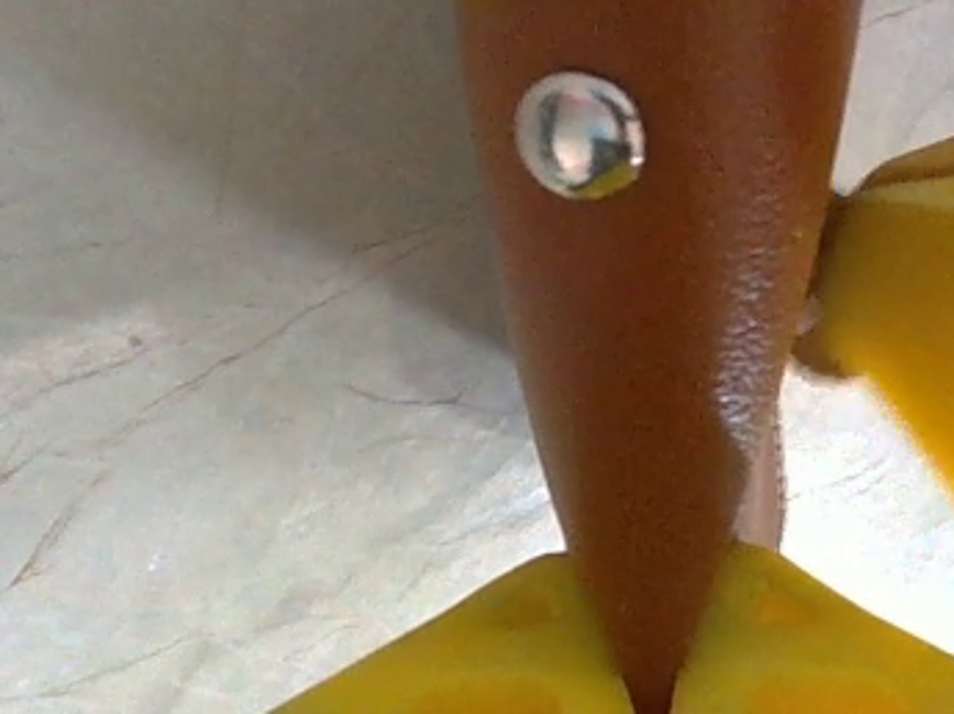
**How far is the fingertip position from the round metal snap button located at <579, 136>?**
2.1 inches.

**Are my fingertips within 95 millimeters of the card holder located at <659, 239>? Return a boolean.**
True

